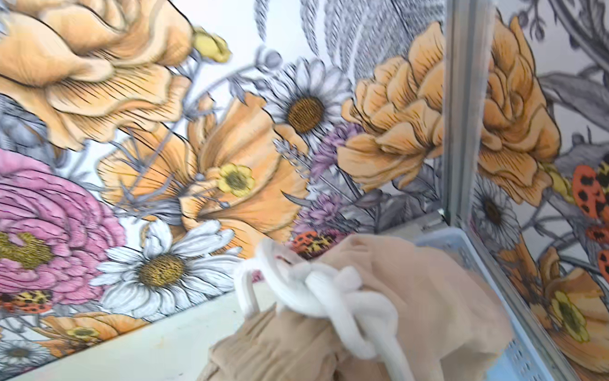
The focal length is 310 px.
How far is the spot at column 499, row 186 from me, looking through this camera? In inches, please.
about 18.7 in

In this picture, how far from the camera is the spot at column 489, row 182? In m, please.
about 0.498 m

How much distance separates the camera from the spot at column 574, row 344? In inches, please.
about 16.5 in

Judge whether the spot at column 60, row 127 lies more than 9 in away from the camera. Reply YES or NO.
YES

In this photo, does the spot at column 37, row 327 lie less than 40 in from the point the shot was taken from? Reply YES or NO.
YES

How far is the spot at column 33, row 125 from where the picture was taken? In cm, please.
about 36.7 cm

